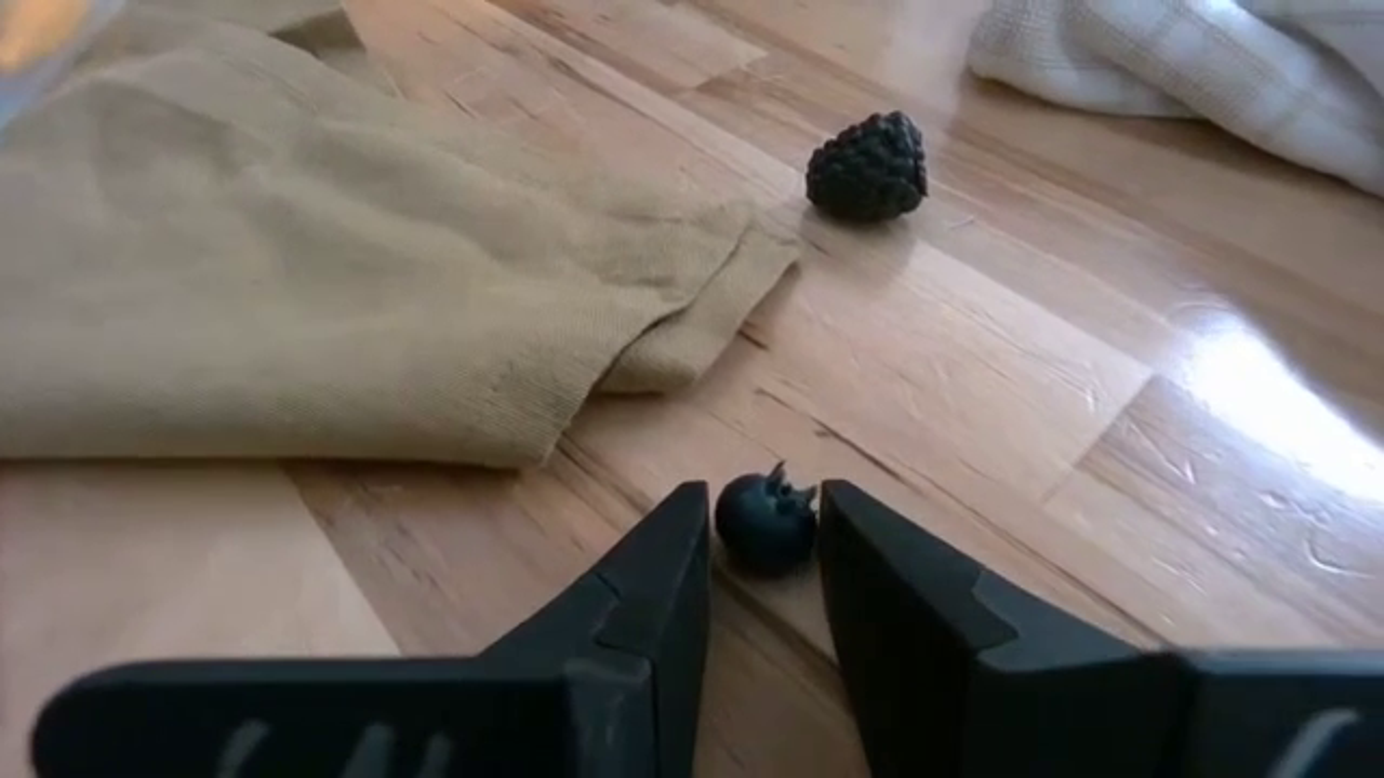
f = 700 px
Q: How far is the bumpy dark berry at pixel (868, 167) from me, looking through this camera? No need to be exact.
A: Its depth is about 153 mm.
Q: I'm about to grab the bumpy dark berry at pixel (868, 167). How wide is it? No need to be exact.
A: About 26 mm, judging by the image.
Q: How far is the small dark round berry at pixel (762, 519) from me, looking through this camera? No need to be exact.
A: It's roughly 104 mm from the lens.
